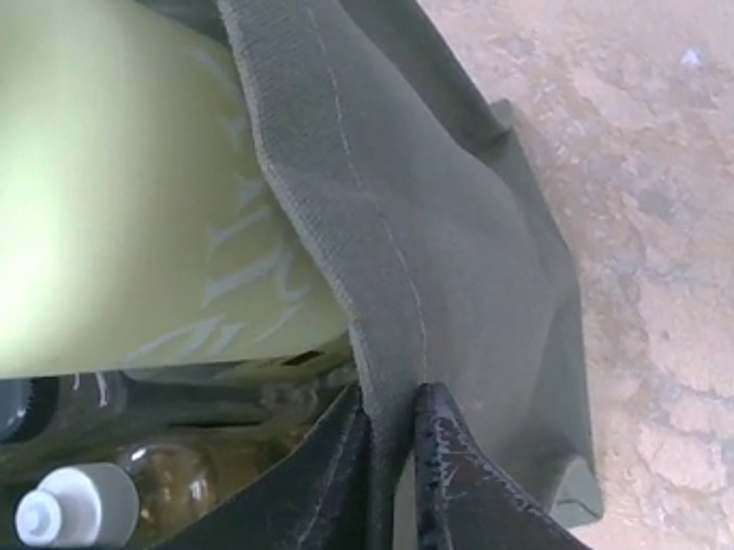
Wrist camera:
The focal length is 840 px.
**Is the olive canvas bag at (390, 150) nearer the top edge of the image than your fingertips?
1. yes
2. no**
1.

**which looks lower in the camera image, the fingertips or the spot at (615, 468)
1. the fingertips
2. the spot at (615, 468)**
2.

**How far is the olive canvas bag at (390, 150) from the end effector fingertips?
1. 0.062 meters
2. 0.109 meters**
1.

